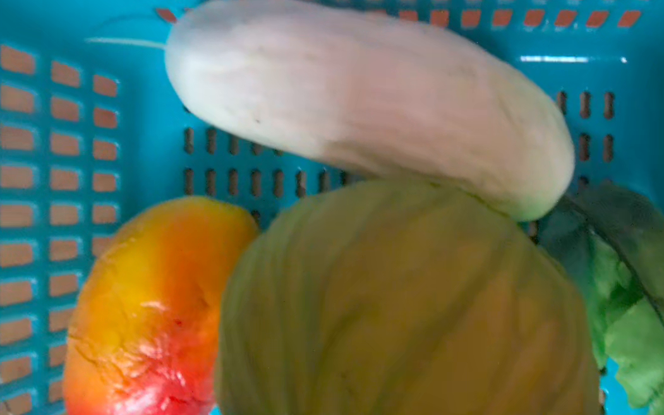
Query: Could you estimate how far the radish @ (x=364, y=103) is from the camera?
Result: 12 cm
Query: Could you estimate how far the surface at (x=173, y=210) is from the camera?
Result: 15 cm
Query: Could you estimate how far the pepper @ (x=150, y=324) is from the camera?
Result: 14 cm
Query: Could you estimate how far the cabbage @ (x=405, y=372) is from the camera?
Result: 8 cm
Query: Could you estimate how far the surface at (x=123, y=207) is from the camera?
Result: 18 cm
